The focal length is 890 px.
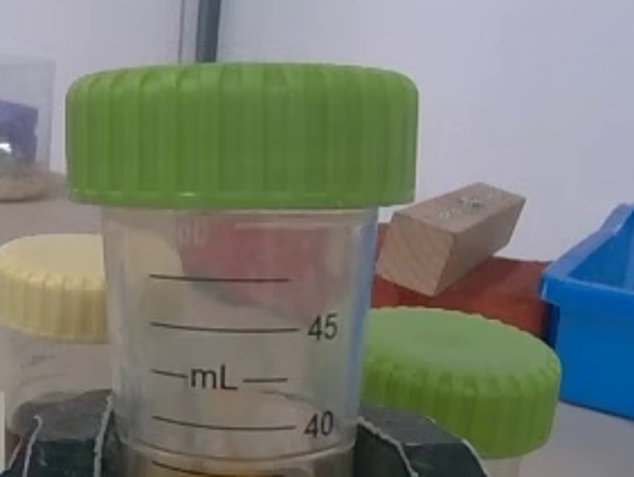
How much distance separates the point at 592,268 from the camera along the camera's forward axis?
489mm

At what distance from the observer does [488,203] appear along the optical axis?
0.539 meters

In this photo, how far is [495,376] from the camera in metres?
0.135

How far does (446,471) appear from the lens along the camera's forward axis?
7.9cm

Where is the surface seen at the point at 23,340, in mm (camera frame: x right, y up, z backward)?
(-55, -19, -162)

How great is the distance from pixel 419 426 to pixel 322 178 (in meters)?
0.029

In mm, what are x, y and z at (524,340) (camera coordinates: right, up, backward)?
(32, -16, -148)

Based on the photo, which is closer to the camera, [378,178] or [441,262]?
[378,178]

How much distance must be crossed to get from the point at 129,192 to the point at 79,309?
0.307ft

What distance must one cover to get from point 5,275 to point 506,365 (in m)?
0.092

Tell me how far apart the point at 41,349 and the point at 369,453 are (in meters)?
0.094

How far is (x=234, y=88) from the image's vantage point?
0.072m

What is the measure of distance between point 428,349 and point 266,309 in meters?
0.065

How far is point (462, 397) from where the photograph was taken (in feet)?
0.435

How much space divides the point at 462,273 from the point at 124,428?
1.416 ft

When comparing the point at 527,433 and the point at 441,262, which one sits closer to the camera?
the point at 527,433

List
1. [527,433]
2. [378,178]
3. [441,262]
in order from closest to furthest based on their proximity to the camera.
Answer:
[378,178]
[527,433]
[441,262]

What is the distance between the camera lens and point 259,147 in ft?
0.238

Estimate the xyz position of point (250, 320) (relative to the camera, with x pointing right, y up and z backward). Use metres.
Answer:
(-0.006, -0.007, -0.078)

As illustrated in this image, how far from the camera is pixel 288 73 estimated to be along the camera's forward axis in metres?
0.073

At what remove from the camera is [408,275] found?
475 millimetres

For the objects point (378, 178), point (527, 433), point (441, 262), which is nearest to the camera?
point (378, 178)
